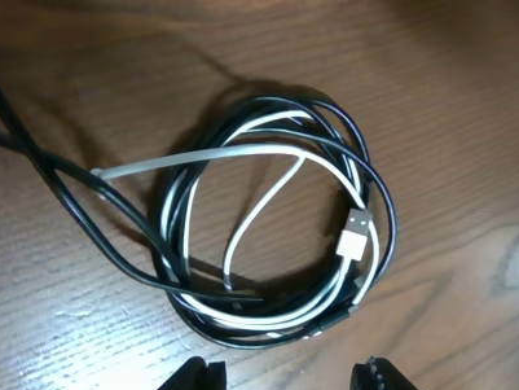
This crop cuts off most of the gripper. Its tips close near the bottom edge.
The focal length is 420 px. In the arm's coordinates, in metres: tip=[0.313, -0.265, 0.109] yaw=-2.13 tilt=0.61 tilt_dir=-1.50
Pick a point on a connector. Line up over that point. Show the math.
Connector: at (353, 235)
Going straight down, the gripper lands at: (170, 286)
Error right in the image ≈ 0.094 m
Error up in the image ≈ 0.020 m
Image right, in the arm's axes = (cos(yaw), sin(yaw)) = (cos(-2.13), sin(-2.13)) = (-0.531, -0.848)
Image up, in the arm's axes = (-sin(yaw), cos(yaw)) = (0.848, -0.531)
Move = error right · image right + error up · image up = 0.094 · (-0.531, -0.848) + 0.020 · (0.848, -0.531) = (-0.033, -0.090) m
New position = tip + move = (0.313, -0.265) + (-0.033, -0.090) = (0.280, -0.355) m
Length of the move = √((-0.033)² + (-0.090)²) = 0.096 m
Already lined up (within 0.02 m)? 0.096 ≥ 0.02, so no
